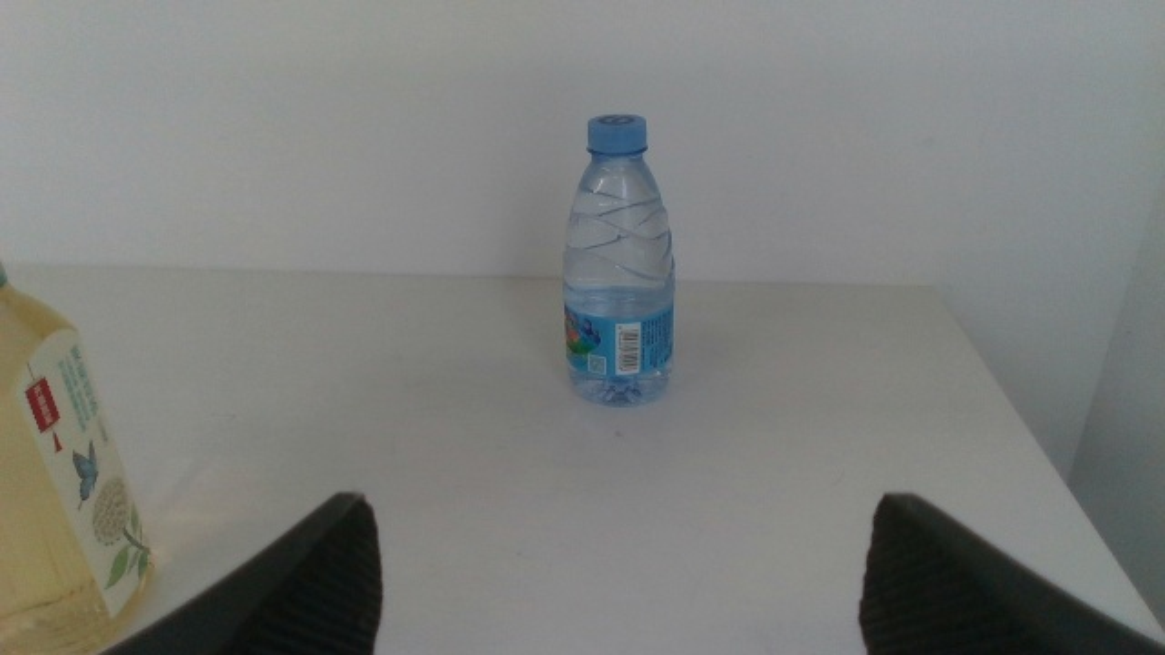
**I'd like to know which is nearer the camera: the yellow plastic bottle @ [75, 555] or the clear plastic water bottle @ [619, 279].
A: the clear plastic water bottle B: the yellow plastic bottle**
B: the yellow plastic bottle

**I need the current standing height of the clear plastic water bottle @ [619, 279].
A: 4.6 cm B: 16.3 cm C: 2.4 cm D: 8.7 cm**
B: 16.3 cm

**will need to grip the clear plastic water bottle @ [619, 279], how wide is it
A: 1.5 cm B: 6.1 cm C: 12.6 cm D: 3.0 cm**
B: 6.1 cm

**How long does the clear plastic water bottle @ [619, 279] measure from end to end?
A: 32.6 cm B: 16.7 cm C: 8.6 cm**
B: 16.7 cm

